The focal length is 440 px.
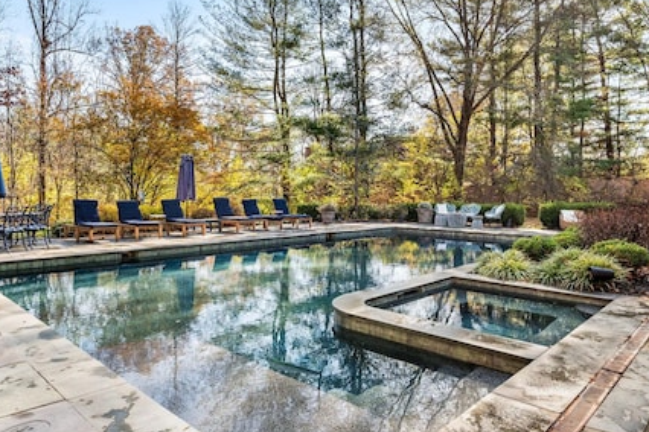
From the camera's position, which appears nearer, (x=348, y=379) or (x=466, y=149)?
(x=348, y=379)

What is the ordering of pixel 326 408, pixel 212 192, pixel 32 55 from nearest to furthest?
1. pixel 326 408
2. pixel 32 55
3. pixel 212 192

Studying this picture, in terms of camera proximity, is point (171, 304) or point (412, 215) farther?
point (412, 215)

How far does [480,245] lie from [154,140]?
31.8 feet

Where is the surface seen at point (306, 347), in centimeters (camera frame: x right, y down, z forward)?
(-16, 127, 432)

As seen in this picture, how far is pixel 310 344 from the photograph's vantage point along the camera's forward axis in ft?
14.4

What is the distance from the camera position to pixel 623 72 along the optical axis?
16.2 meters

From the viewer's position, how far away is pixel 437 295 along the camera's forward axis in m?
6.06

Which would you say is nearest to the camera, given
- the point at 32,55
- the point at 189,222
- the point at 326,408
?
the point at 326,408

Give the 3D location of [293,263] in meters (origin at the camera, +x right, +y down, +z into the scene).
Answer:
(-0.59, 0.92, 8.64)

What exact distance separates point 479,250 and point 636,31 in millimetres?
12253

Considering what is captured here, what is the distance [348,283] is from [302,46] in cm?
1238

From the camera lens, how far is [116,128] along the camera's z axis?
513 inches

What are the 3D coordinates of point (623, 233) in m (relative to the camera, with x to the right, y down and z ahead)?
(5.03, 0.29, 7.15)

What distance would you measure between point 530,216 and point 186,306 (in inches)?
559

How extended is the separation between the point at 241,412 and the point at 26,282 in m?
5.47

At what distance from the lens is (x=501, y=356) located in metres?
3.50

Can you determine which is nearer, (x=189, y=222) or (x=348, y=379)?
(x=348, y=379)

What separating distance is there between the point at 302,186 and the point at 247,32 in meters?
5.99

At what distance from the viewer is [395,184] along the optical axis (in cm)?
1877

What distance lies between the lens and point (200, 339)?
4480 mm

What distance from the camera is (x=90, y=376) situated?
9.75 ft

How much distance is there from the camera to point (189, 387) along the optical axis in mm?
3446
